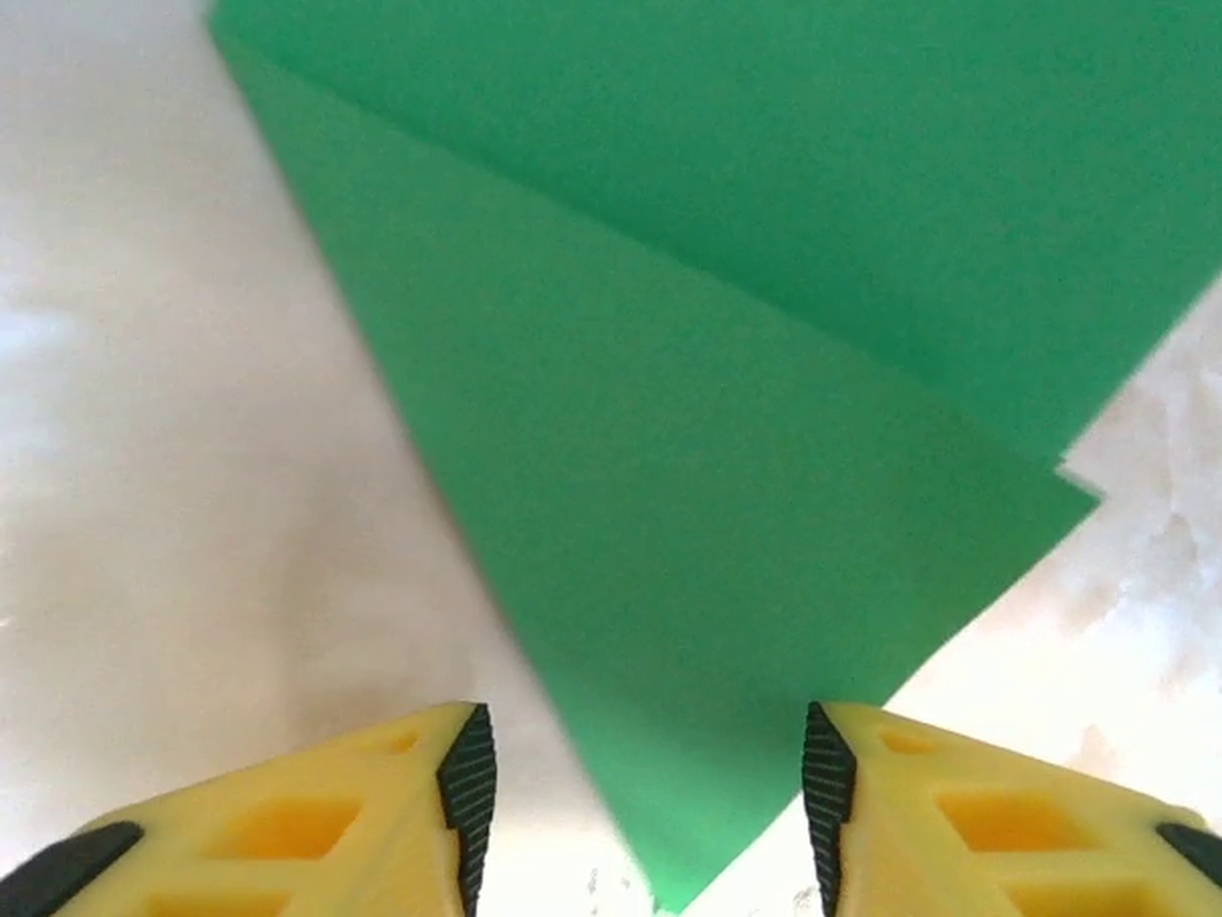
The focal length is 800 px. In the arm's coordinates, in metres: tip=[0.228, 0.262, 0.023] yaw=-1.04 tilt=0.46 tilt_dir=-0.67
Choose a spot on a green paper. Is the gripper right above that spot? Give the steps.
Green paper: at (730, 522)
Spot straight below the gripper: (596, 665)
Gap right in the picture ~ 0.019 m
Gap up in the picture ~ 0.018 m
Picture right, in the arm's axes = (cos(yaw), sin(yaw)) = (cos(-1.04), sin(-1.04)) = (0.506, -0.862)
Picture up, in the arm's axes = (-sin(yaw), cos(yaw)) = (0.862, 0.506)
Move = gap right * picture right + gap up * picture up = 0.019 * (0.506, -0.862) + 0.018 * (0.862, 0.506) = (0.025, -0.007) m
New position = tip + move = (0.228, 0.262) + (0.025, -0.007) = (0.253, 0.255) m
Distance to move = sqrt(0.025**2 + (-0.007)**2) = 0.026 m
Lined up (within 0.02 m)? 0.026 >= 0.02, so no
